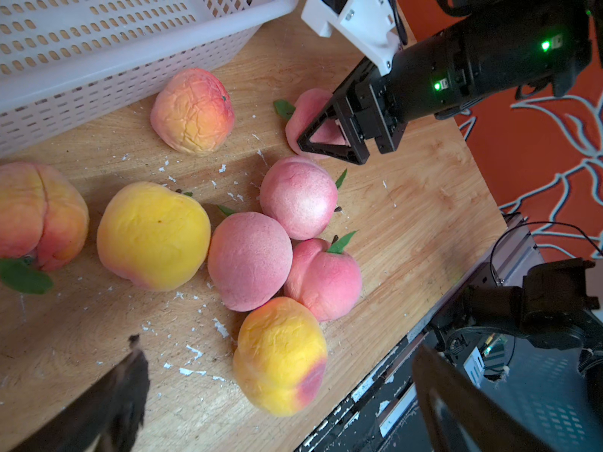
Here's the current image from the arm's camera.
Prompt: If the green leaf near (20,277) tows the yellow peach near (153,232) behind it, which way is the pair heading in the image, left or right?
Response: left

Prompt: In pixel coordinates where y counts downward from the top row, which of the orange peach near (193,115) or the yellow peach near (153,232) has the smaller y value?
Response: the orange peach

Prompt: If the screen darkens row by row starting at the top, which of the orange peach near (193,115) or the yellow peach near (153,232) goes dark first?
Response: the orange peach

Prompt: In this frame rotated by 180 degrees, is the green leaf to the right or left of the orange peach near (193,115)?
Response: right

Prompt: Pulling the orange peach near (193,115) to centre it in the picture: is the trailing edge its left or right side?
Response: left

